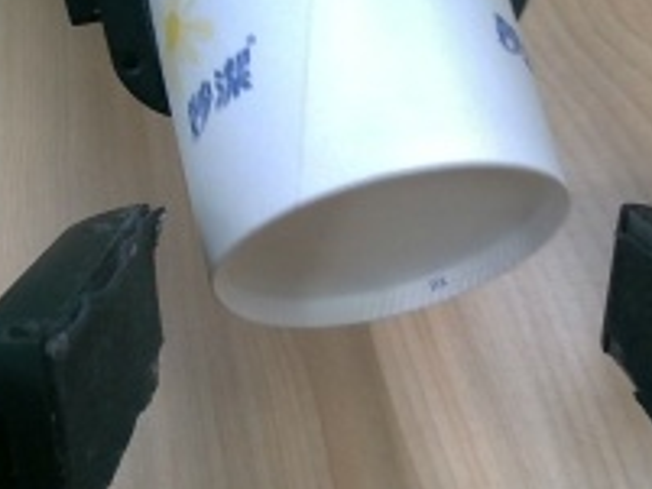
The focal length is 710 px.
depth at the spot at (261, 280) ... 11 centimetres
the spot at (160, 34) camera depth ... 11 centimetres
the spot at (530, 471) depth from viewpoint ... 18 centimetres
lens-to-spot at (89, 374) distance ... 7 centimetres
dist the spot at (261, 280) to the spot at (575, 244) ... 13 centimetres
